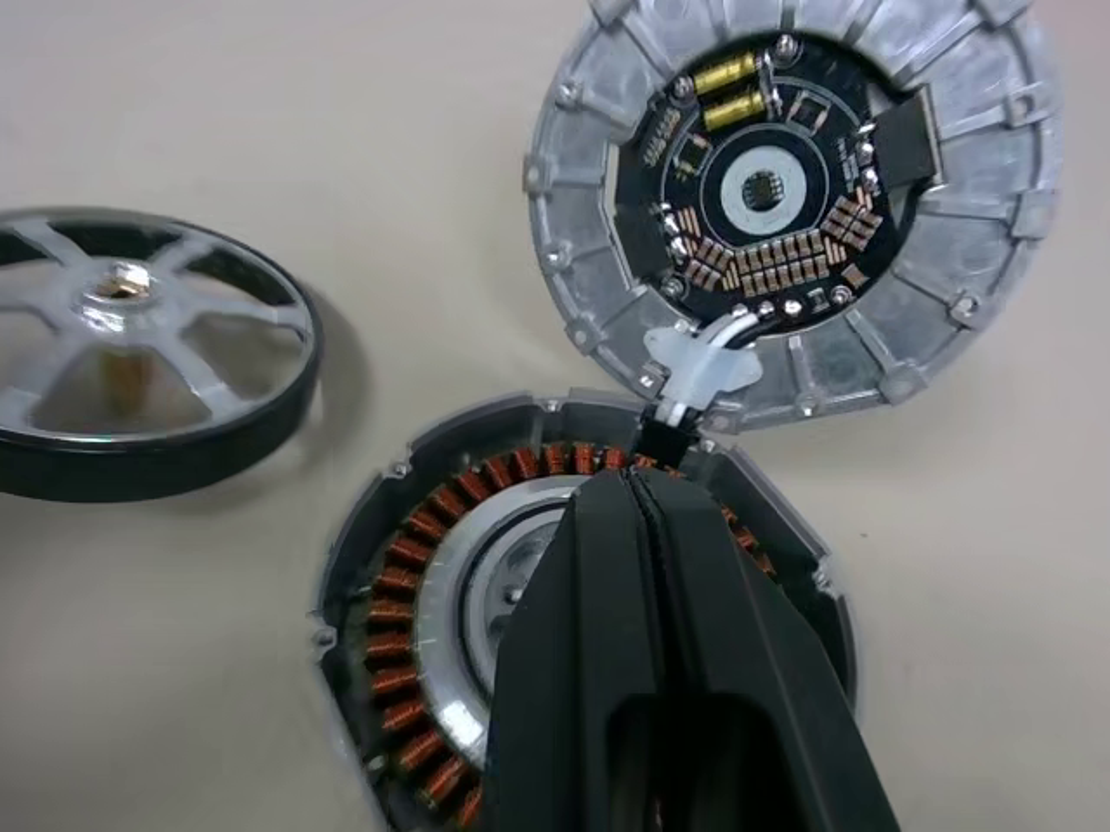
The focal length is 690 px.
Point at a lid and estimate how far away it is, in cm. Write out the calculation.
Location: (822, 189)
Opposite edges: (531, 215), (1051, 215)
Size in the image = 1051 - 531 = 520 px
Physical size ~ 9.2 cm
Distance = focal length * physical size / size in the image = 690 * 9.2 / 520 = 12.2 cm
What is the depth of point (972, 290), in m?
0.120
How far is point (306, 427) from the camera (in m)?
0.166
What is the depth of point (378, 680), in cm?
11.3
